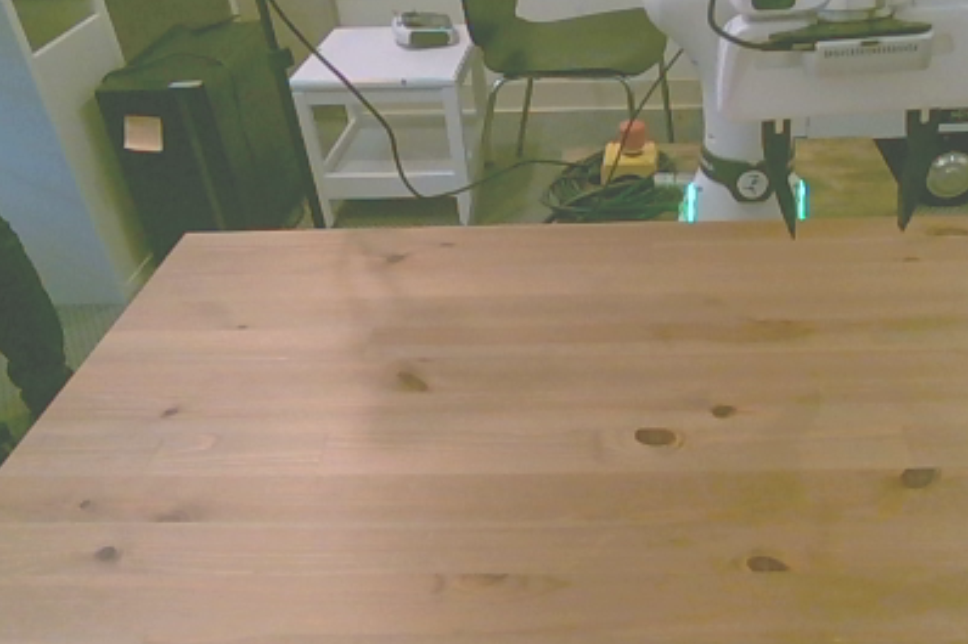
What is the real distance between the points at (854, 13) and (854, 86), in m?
0.06
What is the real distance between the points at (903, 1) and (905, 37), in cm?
3.3
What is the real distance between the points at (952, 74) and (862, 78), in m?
0.06
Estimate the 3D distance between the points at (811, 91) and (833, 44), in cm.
3.6
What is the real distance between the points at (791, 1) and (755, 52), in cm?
4.8
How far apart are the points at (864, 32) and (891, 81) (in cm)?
4.2
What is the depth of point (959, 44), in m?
0.68
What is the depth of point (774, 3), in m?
0.65
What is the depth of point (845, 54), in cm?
68.4
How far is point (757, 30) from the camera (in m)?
0.67
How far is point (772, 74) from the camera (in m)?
0.69
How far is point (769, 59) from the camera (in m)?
0.69
